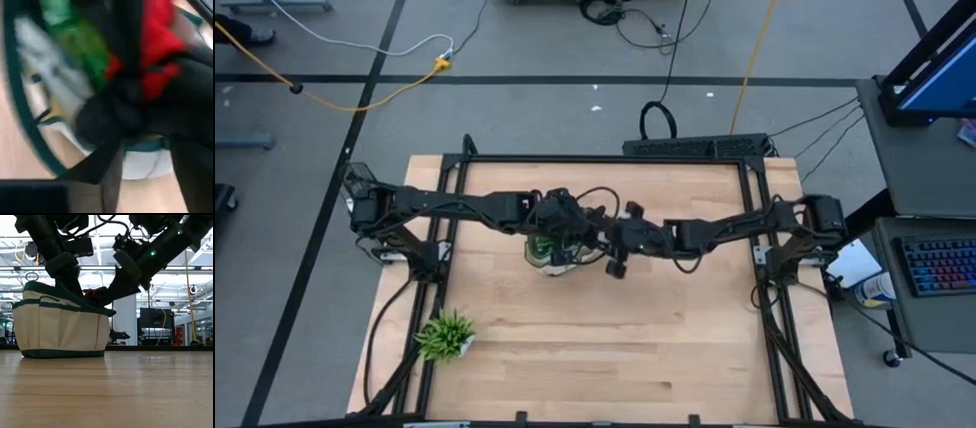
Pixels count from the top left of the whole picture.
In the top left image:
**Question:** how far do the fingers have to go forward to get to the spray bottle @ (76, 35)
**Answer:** Something like 4.8 centimetres.

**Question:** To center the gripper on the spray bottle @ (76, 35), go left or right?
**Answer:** My answer: left.

